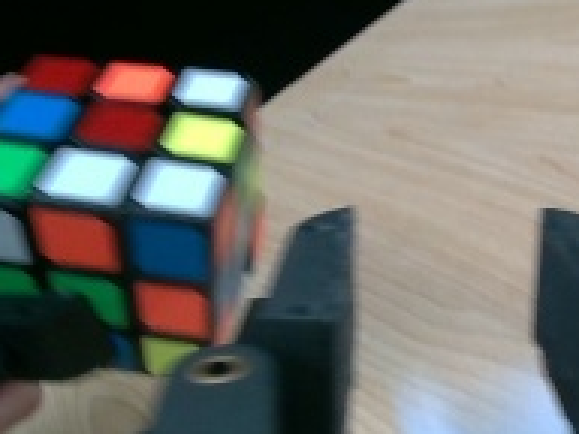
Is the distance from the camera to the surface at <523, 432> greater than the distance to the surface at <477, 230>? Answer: no
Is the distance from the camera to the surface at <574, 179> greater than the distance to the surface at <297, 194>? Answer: no
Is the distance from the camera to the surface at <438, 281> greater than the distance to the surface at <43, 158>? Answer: yes
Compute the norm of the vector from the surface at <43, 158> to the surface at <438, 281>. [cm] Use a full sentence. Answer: The actual distance between the surface at <43, 158> and the surface at <438, 281> is close to 17.8 cm.
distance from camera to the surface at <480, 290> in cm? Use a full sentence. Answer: The estimated depth of the surface at <480, 290> from the camera is 26.1 cm.
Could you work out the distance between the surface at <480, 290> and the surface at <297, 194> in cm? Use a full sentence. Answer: Taking depth into account, the surface at <480, 290> and the surface at <297, 194> are 16.4 cm apart.
